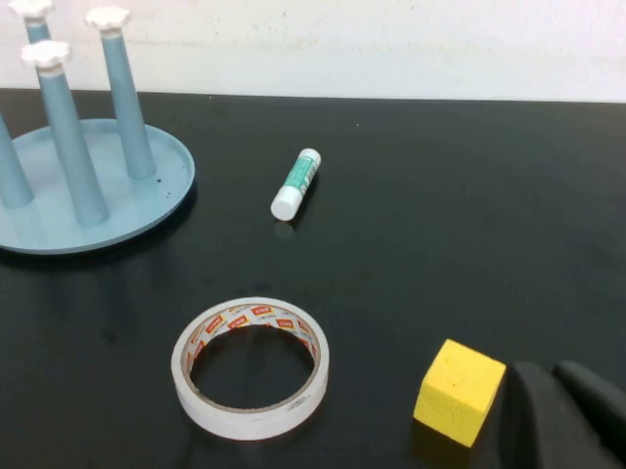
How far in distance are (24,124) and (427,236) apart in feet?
1.334

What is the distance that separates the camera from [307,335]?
0.369m

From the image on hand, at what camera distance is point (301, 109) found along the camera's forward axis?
1.998 ft

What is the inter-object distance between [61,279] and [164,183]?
0.129 metres

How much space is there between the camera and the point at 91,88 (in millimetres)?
672

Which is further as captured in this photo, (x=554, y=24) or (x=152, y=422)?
(x=554, y=24)

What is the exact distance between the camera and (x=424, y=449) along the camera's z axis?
1.065ft

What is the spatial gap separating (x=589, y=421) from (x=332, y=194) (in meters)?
0.417

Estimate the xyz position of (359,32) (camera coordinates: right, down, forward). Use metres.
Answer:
(0.056, -0.218, 0.618)

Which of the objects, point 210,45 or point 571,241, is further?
point 210,45

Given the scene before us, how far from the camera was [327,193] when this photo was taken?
0.501m

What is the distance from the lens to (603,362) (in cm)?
37.3

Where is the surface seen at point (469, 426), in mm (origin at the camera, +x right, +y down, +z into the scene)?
(87, 98, 314)

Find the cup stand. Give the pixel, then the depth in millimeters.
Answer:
(90, 210), 464 millimeters

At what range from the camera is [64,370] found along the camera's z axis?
1.182ft

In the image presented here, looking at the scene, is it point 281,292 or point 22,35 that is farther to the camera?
point 22,35

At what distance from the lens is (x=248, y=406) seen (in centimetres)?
34.3

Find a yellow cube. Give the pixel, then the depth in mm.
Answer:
[458, 393], 310 mm

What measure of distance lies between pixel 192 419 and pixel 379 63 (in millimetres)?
444
